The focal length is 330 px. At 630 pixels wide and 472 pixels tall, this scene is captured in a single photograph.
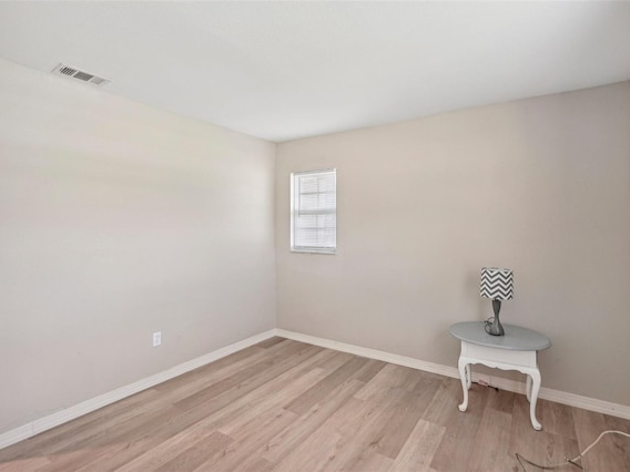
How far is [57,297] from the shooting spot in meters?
2.32

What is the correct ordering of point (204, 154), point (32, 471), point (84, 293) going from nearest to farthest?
1. point (32, 471)
2. point (84, 293)
3. point (204, 154)

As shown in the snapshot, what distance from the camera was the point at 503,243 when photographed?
2760mm

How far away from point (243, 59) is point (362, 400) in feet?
8.56

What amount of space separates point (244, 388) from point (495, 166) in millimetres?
2840

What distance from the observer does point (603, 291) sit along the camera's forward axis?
2387 mm

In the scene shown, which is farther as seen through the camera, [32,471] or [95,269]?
[95,269]

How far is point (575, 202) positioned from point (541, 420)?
63.0 inches

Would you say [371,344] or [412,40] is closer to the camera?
[412,40]

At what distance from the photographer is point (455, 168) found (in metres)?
2.99

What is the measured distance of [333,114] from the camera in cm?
308

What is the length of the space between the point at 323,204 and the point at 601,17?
8.86 feet

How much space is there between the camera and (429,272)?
3.11m

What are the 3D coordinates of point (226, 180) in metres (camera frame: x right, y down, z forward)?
(-0.94, -0.60, 3.56)

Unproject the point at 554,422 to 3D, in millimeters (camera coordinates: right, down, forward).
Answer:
(1651, 1290, 2275)

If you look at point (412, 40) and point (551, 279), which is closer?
point (412, 40)

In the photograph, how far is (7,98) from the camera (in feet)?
6.90

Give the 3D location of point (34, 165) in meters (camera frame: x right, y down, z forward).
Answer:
(-1.86, -0.47, 2.22)

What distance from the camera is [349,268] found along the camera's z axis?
3.63 meters

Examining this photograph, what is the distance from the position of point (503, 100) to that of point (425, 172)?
83 centimetres

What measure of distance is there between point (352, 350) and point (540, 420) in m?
1.76

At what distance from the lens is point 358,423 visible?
2300 mm

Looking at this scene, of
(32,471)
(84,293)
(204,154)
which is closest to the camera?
(32,471)
